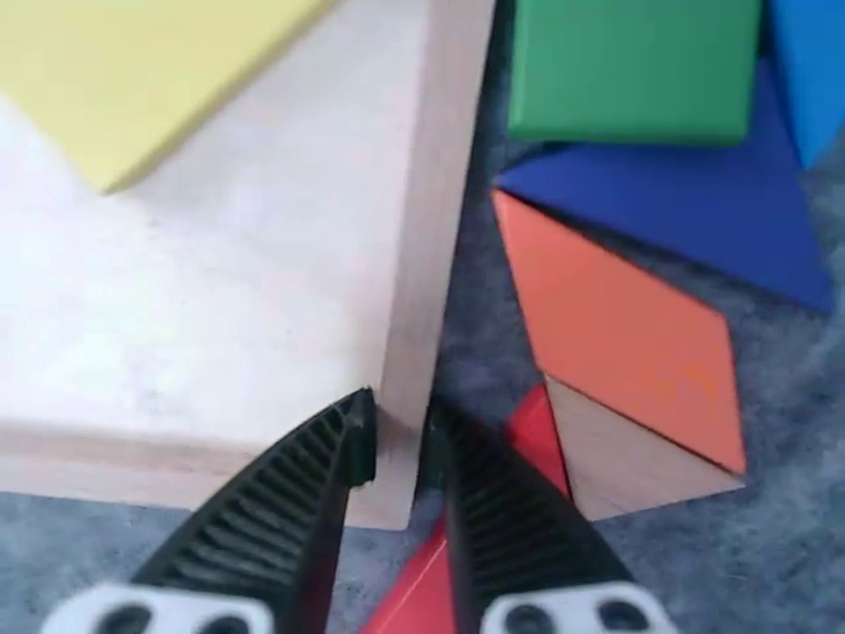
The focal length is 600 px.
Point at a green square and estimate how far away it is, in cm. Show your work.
Pixel: (614, 71)
Endpoints: (514, 67), (752, 72)
Apparent size = √((752 - 514)² + (72 - 67)²) = 238 px
Actual size ≈ 4.0 cm
Depth = focal length × actual size / apparent size = 600 × 4.0 / 238 = 10.1 cm
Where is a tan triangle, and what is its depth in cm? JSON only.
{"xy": [626, 469], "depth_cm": 12.9}
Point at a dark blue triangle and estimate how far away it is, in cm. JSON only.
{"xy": [726, 208], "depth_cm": 11.2}
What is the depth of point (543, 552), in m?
0.086
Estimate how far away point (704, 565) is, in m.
0.136
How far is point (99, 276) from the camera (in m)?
0.125
